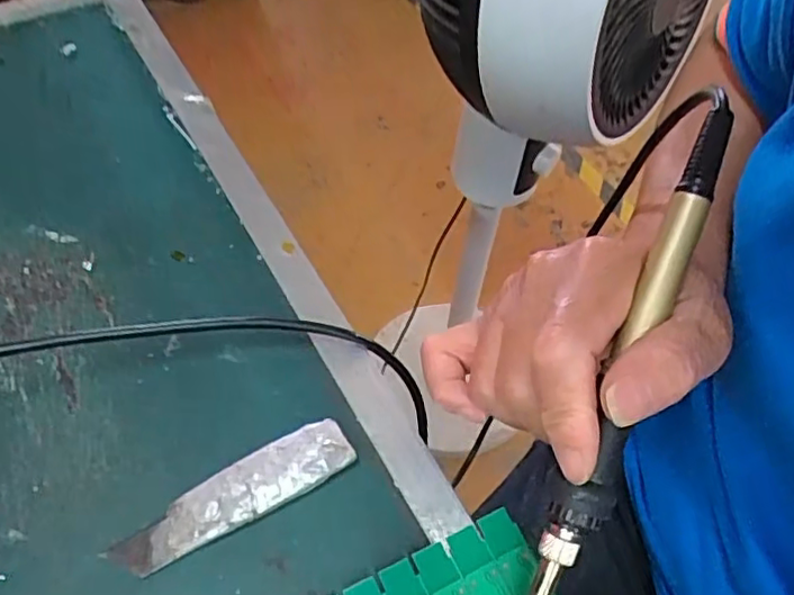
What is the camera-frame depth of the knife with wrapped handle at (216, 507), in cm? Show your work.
Edges: (111, 560), (344, 434)
Physical size parallel to the image plane ≈ 10.5 cm
Size in the image = √((344 - 111)² + (560 - 434)²) = 265 px
Focal length ≈ 690 px
Depth = focal length × physical size / size in the image = 690 × 10.5 / 265 = 27.3 cm
